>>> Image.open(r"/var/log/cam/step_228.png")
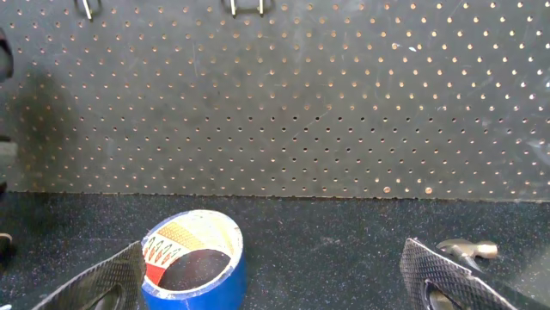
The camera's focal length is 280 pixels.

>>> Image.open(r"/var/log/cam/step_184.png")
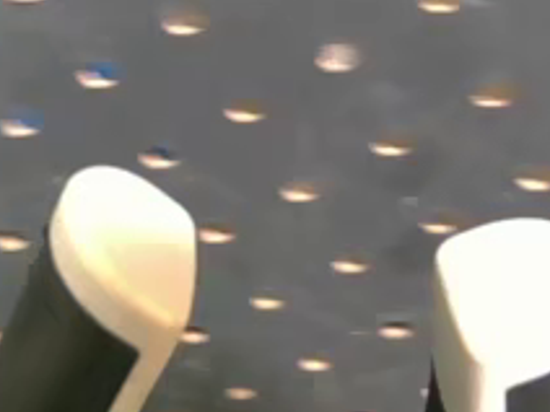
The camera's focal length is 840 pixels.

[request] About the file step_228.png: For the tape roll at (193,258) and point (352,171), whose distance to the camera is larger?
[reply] point (352,171)
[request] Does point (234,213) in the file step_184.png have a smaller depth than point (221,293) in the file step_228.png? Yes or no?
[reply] yes
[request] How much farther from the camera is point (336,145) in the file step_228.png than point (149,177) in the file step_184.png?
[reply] 183 mm
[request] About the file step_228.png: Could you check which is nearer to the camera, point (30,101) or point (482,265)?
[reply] point (482,265)
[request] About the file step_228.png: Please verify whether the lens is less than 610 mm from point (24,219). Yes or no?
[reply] yes
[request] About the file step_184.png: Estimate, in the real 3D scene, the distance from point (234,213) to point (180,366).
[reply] approximately 40 mm
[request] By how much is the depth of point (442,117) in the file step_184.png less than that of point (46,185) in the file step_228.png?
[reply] 243 mm
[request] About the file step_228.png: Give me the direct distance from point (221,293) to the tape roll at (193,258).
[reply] approximately 81 mm
